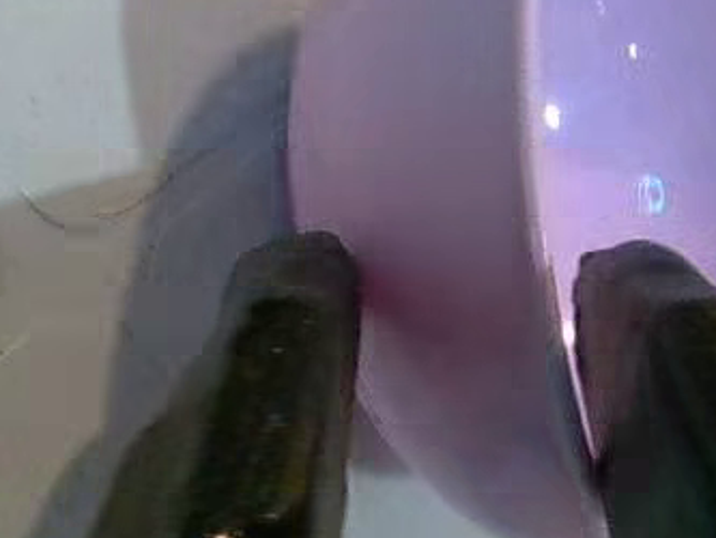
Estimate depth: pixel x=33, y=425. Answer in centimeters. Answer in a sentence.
Relative to the camera, pixel x=33, y=425 sits at a depth of 10.3 cm.
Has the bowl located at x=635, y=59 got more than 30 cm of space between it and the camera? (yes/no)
no
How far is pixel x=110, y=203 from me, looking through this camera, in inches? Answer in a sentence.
Seen from the camera, pixel x=110, y=203 lies at a depth of 4.7 in.
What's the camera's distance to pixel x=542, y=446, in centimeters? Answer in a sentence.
From the viewpoint of this photo, pixel x=542, y=446 is 9.2 cm away.
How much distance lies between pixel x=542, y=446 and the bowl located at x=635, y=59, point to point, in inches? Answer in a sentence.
The straight-line distance between pixel x=542, y=446 and the bowl located at x=635, y=59 is 5.3 in.
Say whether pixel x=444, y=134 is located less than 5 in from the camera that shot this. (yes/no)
yes
